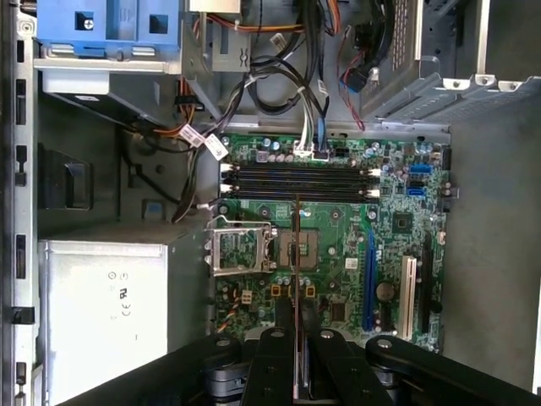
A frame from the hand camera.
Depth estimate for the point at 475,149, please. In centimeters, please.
31.5
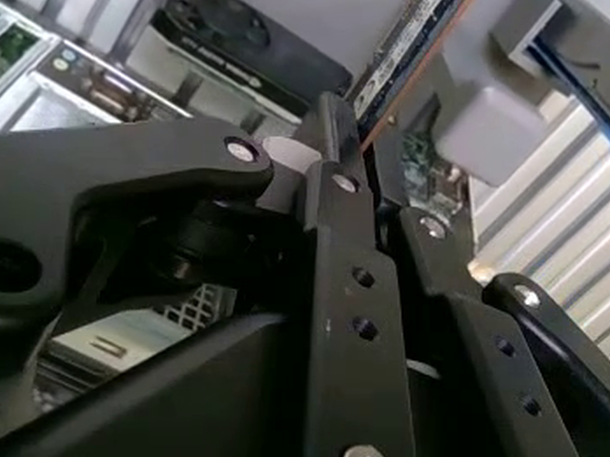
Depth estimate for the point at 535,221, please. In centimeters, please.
41.0
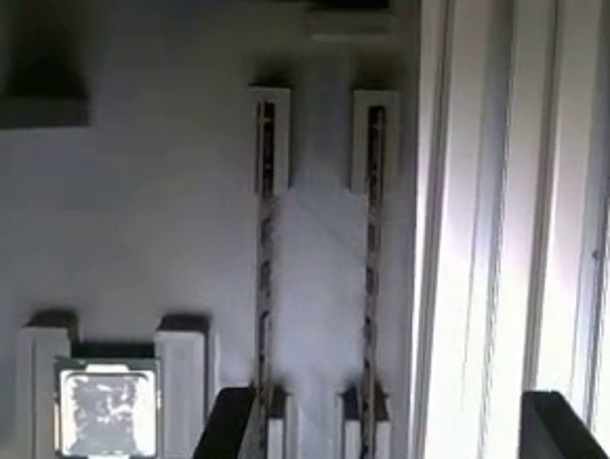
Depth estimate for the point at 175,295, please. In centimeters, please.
29.9
